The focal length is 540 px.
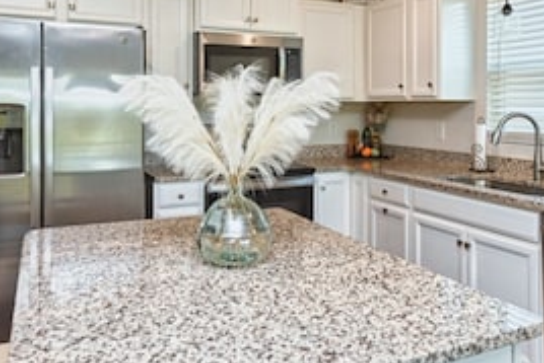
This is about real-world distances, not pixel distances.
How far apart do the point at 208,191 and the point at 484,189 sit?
161 cm

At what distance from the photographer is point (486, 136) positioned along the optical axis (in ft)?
10.9

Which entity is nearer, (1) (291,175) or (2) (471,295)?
(2) (471,295)

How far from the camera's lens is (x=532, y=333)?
3.46ft

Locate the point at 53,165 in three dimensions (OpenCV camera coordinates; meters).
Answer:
(-1.14, -0.10, 2.93)

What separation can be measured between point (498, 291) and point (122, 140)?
2.12 metres

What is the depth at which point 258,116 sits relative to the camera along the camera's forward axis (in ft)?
4.60

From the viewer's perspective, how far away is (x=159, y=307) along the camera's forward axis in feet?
3.96

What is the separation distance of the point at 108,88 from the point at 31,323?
2.06 meters

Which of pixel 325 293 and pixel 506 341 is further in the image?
pixel 325 293

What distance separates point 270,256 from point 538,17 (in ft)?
8.00

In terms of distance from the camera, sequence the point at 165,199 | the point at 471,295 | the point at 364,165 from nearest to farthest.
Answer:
the point at 471,295
the point at 165,199
the point at 364,165

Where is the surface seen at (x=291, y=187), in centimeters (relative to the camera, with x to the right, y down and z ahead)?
(14, 2, 352)

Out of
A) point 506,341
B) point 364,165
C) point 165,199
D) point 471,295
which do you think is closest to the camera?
point 506,341

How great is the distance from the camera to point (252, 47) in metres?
3.63

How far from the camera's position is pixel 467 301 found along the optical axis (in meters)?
1.20

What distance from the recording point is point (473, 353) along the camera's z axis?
39.0 inches

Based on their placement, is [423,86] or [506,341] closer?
[506,341]

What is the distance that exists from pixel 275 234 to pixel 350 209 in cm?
198

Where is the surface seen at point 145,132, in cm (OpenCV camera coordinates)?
(-76, -31, 333)

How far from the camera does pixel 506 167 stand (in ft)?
10.7

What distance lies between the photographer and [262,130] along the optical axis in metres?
1.40

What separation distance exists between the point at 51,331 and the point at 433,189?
2.33 m
